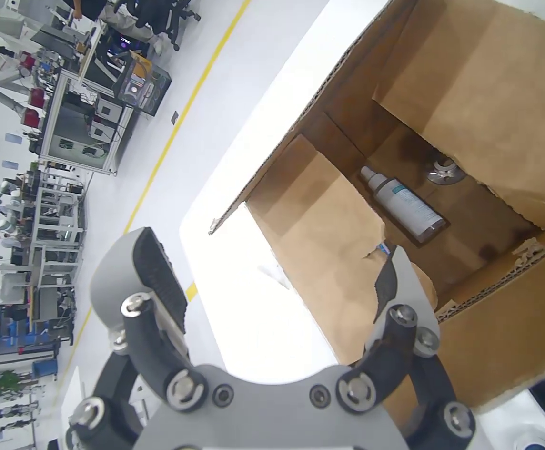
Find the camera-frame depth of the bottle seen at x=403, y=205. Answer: Close to 0.32 m.
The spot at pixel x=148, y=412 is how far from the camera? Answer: 1.85 m.
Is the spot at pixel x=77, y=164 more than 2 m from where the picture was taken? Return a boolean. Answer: true
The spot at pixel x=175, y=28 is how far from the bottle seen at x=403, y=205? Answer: Just about 3.27 m.
